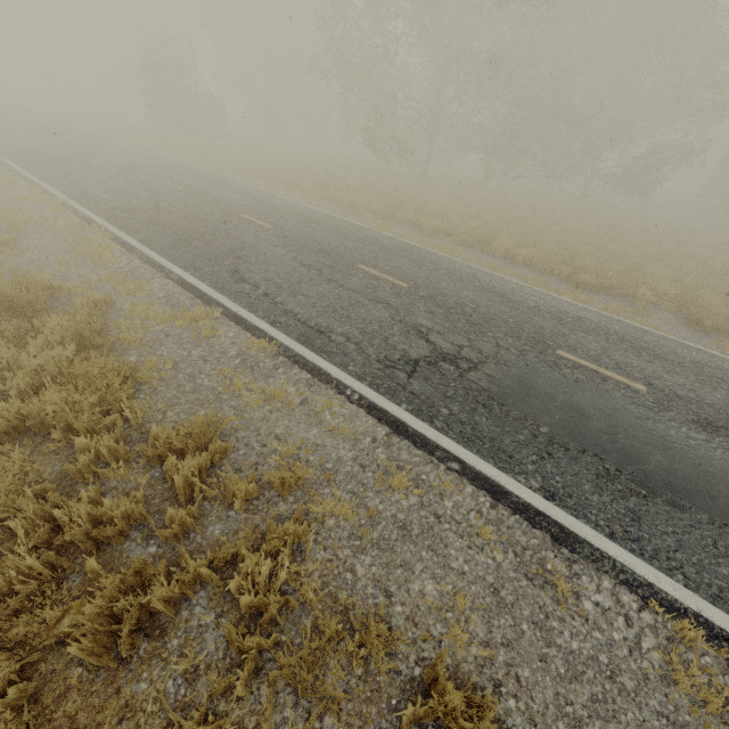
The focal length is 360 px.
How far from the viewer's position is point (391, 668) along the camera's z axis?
110 inches

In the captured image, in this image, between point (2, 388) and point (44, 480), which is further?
point (2, 388)

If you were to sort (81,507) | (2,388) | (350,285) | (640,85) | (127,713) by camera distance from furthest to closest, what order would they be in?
(640,85) → (350,285) → (2,388) → (81,507) → (127,713)

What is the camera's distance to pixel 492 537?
150 inches

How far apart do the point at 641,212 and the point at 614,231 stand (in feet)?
49.7

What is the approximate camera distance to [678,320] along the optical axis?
33.2 ft

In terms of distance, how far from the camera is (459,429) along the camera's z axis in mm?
4855

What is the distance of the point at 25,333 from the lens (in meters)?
5.35

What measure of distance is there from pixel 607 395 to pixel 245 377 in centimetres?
572

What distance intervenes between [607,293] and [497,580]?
426 inches

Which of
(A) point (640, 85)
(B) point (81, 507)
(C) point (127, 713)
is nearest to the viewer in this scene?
(C) point (127, 713)

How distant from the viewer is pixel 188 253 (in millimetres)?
8516

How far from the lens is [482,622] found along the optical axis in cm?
315

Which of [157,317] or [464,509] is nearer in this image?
[464,509]

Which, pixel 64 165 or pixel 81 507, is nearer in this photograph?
pixel 81 507

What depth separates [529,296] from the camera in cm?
931

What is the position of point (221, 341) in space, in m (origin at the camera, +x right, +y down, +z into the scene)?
(-2.38, -0.39, 6.07)

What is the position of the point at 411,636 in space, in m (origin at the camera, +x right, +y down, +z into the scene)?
(0.39, 2.23, 2.99)

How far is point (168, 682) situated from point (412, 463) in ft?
9.64

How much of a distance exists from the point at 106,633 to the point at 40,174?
52.1 feet
